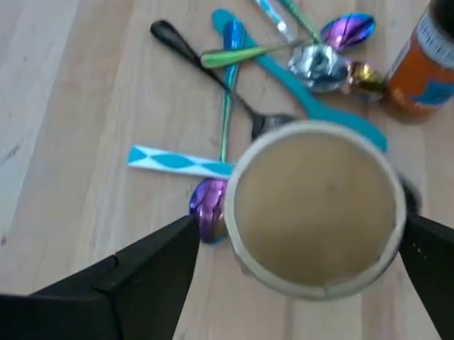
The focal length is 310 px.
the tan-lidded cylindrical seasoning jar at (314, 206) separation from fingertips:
0.012 m
